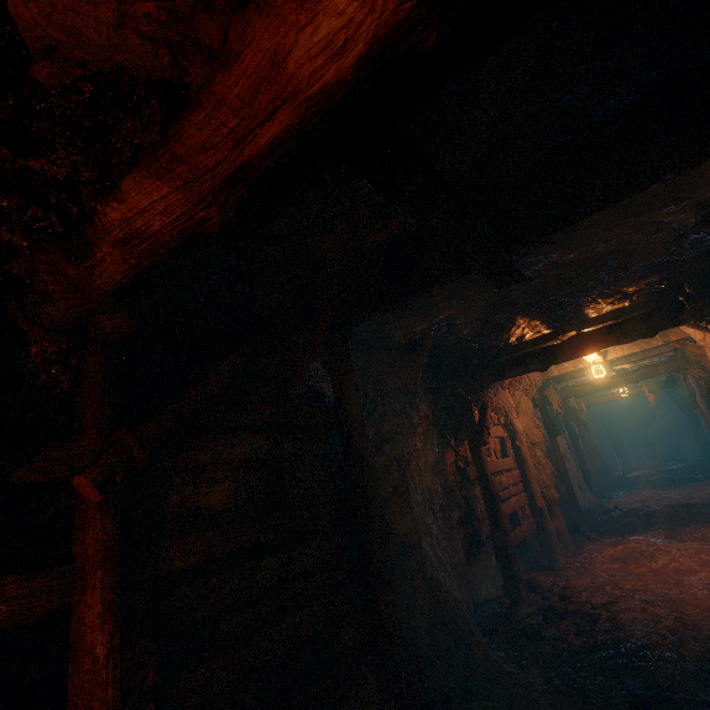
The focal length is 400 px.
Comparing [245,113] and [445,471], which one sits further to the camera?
[445,471]

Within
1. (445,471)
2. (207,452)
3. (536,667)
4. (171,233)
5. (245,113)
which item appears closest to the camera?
(245,113)

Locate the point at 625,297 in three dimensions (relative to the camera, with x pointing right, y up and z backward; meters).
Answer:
(4.33, 0.92, -6.23)

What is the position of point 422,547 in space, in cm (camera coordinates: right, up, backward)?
(89, -252, -521)

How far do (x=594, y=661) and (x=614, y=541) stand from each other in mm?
5628

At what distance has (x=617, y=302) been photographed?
6.39 m

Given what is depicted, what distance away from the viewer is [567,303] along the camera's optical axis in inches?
244

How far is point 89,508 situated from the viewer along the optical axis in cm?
232

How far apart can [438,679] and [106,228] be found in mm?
5516

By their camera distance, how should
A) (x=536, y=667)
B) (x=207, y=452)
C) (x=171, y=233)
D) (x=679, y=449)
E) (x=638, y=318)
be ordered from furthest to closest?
(x=679, y=449) → (x=638, y=318) → (x=536, y=667) → (x=207, y=452) → (x=171, y=233)

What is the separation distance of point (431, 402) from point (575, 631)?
3.81 m

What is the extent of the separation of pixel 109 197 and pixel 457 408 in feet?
23.0

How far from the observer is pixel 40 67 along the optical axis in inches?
72.0

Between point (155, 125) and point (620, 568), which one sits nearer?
point (155, 125)

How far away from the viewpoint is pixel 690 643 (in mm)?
4518

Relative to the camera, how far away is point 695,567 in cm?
693

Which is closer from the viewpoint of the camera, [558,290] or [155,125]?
[155,125]

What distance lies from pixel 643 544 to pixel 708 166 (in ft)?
26.1

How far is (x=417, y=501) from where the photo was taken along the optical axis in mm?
5590

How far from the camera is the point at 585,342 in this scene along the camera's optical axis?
19.7 feet

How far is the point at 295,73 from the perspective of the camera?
123 centimetres

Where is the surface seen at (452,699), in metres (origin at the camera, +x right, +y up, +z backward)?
(1.10, -3.86, -4.48)

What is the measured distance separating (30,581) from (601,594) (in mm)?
7448
